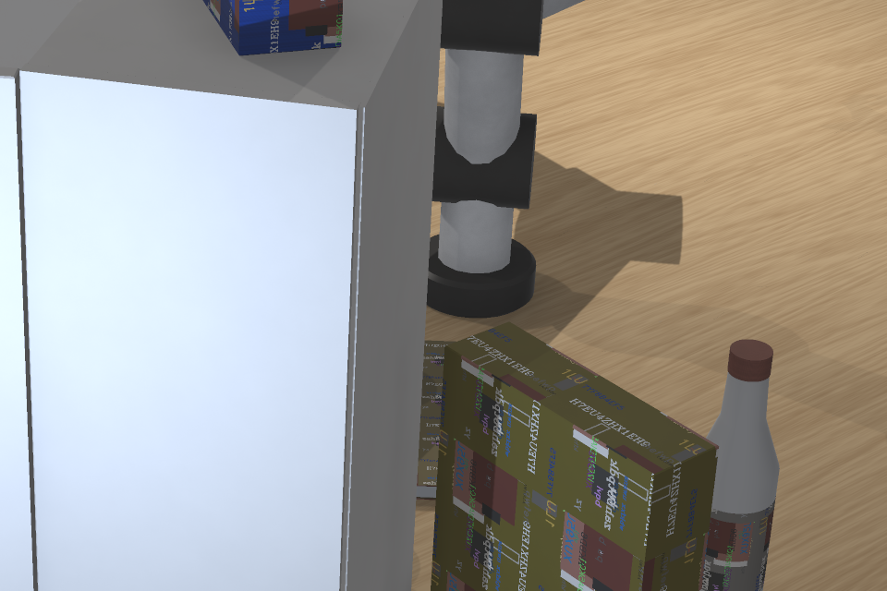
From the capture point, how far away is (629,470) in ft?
4.880

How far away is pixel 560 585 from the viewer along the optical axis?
157.4cm

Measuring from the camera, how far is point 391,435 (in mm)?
1603

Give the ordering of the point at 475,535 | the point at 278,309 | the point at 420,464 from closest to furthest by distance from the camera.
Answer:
the point at 278,309 → the point at 475,535 → the point at 420,464

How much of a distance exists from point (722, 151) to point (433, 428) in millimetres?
662

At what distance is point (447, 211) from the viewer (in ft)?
7.120

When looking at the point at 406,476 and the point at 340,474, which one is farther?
the point at 406,476

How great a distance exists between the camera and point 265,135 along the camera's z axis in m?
1.351

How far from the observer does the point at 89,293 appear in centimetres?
141.8

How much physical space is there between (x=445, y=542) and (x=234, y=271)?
1.127ft

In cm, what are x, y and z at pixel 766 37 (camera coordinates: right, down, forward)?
(37.1, -29.7, 280.4)

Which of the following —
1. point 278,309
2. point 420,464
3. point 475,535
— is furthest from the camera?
point 420,464

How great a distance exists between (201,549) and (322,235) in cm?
23.6

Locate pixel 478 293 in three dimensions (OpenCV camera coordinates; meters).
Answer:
(0.031, -0.002, 2.167)

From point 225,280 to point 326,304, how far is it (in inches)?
2.35

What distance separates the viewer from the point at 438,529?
1662 millimetres

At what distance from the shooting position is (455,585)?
5.462ft

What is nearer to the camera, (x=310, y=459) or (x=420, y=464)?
(x=310, y=459)

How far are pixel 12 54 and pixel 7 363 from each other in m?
0.269

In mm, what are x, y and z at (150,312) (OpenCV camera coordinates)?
(-170, 10, 1418)

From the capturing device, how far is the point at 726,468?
1.705 metres

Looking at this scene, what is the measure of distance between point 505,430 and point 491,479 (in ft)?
0.145
